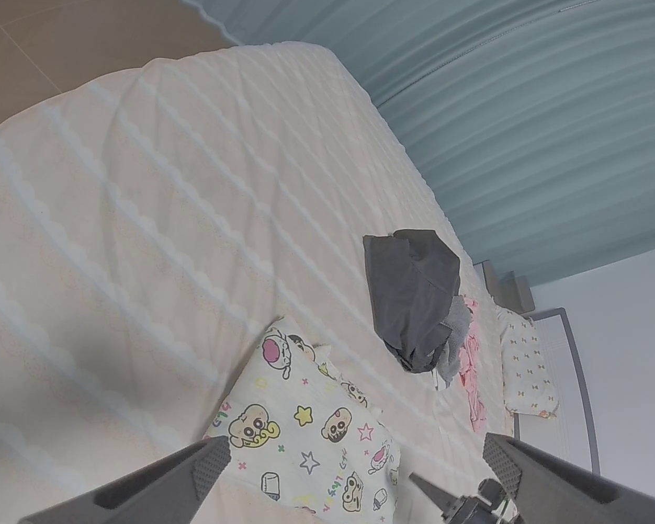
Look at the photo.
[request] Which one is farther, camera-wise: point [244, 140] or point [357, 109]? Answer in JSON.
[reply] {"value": "point [357, 109]"}
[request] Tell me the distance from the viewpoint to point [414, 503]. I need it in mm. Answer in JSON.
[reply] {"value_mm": 375}
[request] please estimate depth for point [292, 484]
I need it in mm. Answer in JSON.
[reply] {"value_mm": 215}
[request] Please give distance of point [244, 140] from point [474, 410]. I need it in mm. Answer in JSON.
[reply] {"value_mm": 960}
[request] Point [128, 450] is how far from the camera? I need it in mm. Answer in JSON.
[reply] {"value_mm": 167}
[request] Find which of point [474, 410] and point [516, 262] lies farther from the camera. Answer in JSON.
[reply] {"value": "point [516, 262]"}
